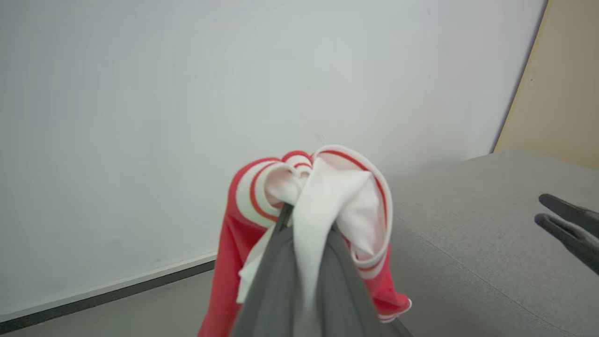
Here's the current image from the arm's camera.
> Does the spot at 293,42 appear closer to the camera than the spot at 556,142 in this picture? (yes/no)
yes
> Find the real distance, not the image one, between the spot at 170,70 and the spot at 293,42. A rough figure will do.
approximately 328 millimeters
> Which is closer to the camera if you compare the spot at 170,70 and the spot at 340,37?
the spot at 170,70
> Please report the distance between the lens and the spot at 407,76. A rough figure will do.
approximately 879 millimeters
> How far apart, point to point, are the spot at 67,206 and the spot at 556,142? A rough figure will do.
approximately 1880 millimeters
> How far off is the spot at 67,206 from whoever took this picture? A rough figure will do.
approximately 516 millimeters
